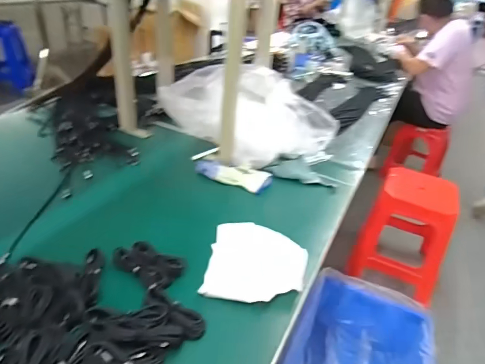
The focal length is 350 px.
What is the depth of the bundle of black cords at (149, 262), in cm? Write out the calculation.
Edges: (115, 250), (177, 279)
Real size: about 11.8 cm
Size in the image = sqrt((177 - 115)^2 + (279 - 250)^2) = 68 px
Distance = focal length * real size / size in the image = 350 * 11.8 / 68 = 60.7 cm
